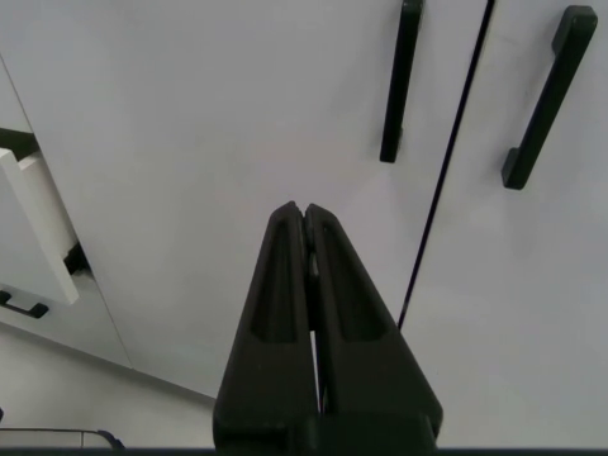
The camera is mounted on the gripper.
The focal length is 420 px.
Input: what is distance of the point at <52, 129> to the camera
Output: 14.9 inches
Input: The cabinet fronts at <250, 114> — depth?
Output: 11.6 inches
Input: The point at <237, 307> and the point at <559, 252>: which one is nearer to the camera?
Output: the point at <559, 252>
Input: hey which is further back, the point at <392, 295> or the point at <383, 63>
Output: the point at <392, 295>
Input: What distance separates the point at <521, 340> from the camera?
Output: 12.8 inches
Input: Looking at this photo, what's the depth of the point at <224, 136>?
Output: 12.5 inches
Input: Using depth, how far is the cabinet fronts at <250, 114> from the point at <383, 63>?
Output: 4.0 inches
